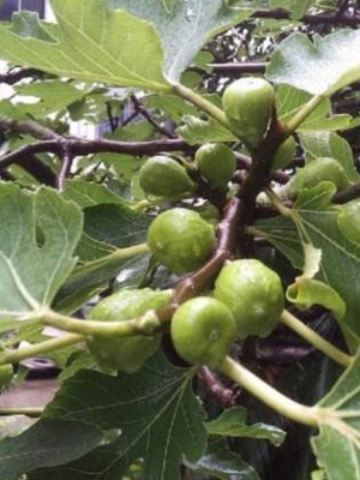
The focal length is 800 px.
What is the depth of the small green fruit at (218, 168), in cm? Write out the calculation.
Opposite edges: (215, 142), (215, 187)
Physical span ≈ 3.7 cm
Span in pixels = 187 − 142 = 45 px
Depth = focal length × physical span / span in pixels = 800 × 3.7 / 45 = 65.8 cm
